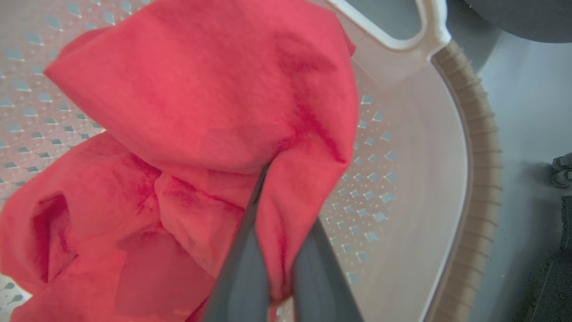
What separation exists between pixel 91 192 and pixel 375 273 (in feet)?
0.53

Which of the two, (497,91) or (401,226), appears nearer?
(401,226)

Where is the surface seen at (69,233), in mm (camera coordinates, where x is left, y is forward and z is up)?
(147, 143, -54)

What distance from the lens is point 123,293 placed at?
0.14 metres

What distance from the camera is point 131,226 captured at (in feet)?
0.45

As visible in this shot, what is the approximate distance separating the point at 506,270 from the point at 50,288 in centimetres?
46.8

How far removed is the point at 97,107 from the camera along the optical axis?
0.312ft

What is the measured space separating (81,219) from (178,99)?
10.0cm

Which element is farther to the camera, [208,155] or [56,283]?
[56,283]

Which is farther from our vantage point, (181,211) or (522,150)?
(522,150)

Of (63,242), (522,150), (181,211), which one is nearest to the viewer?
(181,211)

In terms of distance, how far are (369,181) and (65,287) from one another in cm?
21.4

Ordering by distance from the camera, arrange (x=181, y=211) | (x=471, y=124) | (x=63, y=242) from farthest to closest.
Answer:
(x=63, y=242), (x=181, y=211), (x=471, y=124)

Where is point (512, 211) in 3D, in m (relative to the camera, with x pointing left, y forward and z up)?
(-0.318, 0.288, -0.081)

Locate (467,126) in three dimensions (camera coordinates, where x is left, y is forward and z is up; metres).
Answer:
(-0.077, 0.090, 0.011)

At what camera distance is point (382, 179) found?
128 mm

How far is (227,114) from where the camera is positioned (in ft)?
0.31

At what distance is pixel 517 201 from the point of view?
0.29 meters

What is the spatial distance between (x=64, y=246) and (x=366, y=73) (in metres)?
0.22

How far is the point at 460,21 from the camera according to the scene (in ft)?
0.96

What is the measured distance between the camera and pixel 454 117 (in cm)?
9.4

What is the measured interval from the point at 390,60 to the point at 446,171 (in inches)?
2.27

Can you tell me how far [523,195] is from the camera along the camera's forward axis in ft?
0.97
